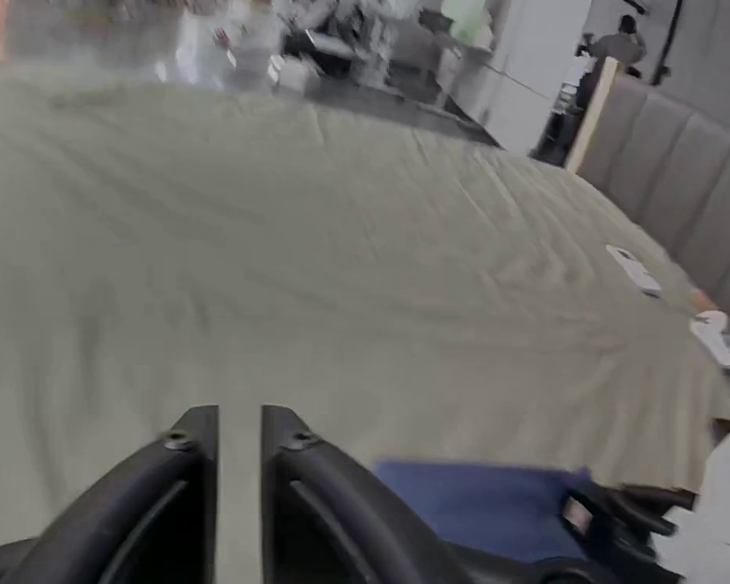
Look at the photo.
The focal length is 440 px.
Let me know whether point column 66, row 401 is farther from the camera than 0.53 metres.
no
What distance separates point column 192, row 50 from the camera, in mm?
Depth: 3445 millimetres.
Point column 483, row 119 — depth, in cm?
Roughly 370.0 centimetres.
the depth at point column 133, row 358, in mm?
Somewhere near 281 millimetres.
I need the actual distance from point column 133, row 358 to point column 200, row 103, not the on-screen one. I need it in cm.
Around 66.9 centimetres, point to point.
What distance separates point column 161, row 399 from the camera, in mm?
It's roughly 268 millimetres from the lens.
